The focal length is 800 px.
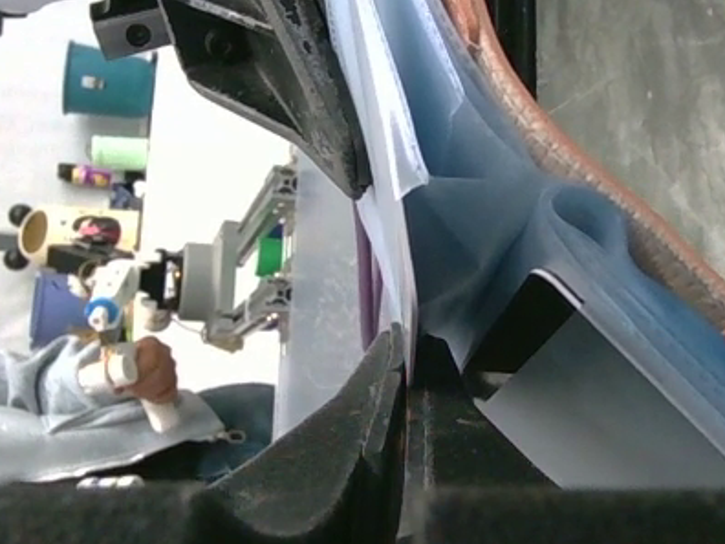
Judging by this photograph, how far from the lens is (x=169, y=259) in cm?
111.7

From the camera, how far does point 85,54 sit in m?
2.708

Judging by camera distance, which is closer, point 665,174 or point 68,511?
point 68,511

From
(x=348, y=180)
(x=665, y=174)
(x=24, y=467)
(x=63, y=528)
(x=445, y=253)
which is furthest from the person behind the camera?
(x=24, y=467)

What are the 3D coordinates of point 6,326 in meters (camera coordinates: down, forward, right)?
(0.177, 2.731, -1.154)

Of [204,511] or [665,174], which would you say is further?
[665,174]

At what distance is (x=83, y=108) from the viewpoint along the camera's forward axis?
2.736 m

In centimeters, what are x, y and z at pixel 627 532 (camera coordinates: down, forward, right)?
(1.0, 3.1, 1.1)

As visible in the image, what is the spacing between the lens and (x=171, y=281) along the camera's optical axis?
1.119 m

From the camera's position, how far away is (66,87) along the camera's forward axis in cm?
271.9

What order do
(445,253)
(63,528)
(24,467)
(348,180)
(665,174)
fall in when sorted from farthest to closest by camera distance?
(24,467), (665,174), (348,180), (445,253), (63,528)

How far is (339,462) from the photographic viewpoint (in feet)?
0.284

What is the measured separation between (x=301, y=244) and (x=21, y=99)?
2.260m

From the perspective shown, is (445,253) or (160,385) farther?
(160,385)

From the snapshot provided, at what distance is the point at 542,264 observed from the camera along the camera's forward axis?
11.5 centimetres

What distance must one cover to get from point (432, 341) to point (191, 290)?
0.991 metres

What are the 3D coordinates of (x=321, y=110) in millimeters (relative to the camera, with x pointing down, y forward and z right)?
(-29, 145, -7)

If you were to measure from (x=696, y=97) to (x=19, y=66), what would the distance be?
283.8 cm

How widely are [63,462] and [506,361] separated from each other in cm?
102.5

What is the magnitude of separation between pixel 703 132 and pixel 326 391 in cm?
46.0

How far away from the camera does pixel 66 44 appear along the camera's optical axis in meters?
2.744

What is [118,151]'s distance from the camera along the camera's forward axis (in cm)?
274.7

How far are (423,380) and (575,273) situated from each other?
2.7 cm
